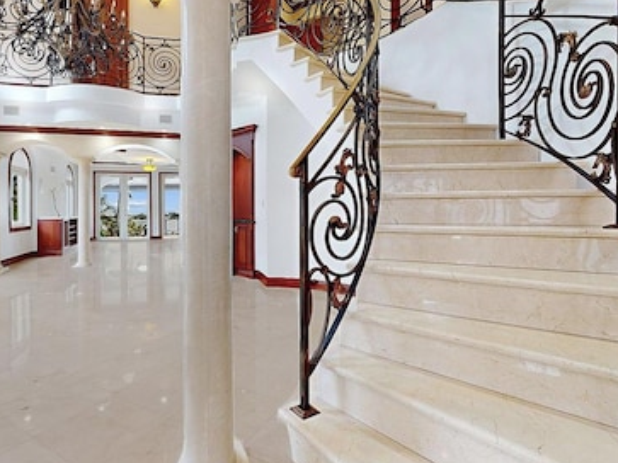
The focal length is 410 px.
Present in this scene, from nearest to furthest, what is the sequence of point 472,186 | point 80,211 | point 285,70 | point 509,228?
point 509,228
point 472,186
point 285,70
point 80,211

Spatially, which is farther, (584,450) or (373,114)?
(373,114)

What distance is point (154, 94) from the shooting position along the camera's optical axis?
22.1ft

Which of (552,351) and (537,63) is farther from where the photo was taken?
(537,63)

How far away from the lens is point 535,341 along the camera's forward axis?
169 cm

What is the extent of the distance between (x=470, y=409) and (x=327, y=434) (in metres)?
0.54

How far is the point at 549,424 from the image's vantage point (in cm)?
145

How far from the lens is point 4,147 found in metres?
6.30

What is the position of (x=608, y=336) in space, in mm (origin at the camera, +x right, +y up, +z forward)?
(1081, -375, 1705)

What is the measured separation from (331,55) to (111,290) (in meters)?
4.09

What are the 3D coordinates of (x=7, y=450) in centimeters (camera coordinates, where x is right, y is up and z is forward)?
(-140, -100, 178)

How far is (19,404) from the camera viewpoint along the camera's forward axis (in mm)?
2176

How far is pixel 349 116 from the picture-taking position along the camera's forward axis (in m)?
3.42

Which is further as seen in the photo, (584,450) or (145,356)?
(145,356)

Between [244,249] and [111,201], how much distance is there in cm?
965

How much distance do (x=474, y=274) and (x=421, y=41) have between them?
3.28m

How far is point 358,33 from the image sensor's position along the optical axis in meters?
4.14

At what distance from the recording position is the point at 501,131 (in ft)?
10.1

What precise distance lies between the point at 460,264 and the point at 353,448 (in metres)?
1.05

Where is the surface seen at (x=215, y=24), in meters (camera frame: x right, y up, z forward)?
(-0.37, 0.79, 1.48)

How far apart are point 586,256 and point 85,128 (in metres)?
7.39

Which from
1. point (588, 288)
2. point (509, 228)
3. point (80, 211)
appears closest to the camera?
point (588, 288)

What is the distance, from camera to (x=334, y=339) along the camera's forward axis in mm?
2208
